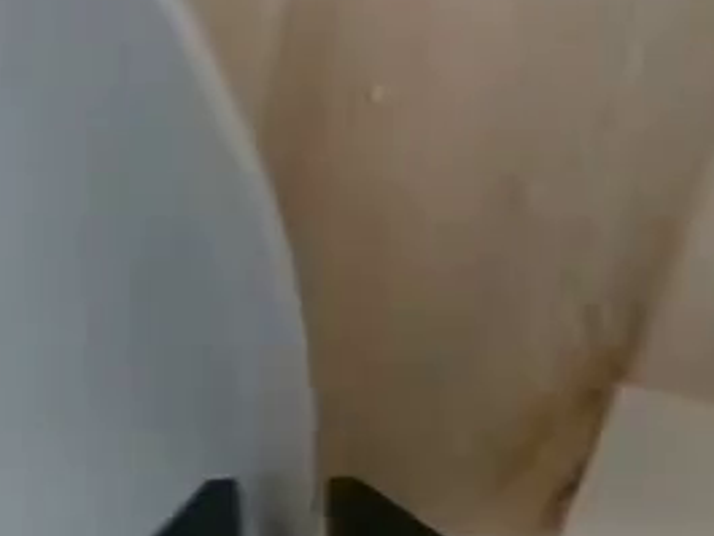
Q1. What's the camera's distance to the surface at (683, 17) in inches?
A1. 3.9 inches

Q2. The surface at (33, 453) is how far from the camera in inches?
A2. 4.7 inches

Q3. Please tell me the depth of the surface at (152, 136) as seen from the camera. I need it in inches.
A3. 4.2 inches

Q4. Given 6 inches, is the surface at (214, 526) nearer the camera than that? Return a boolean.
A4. true

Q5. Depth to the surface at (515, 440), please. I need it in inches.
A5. 4.4 inches

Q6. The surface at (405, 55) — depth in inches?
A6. 4.0 inches

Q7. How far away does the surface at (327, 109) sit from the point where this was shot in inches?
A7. 4.1 inches

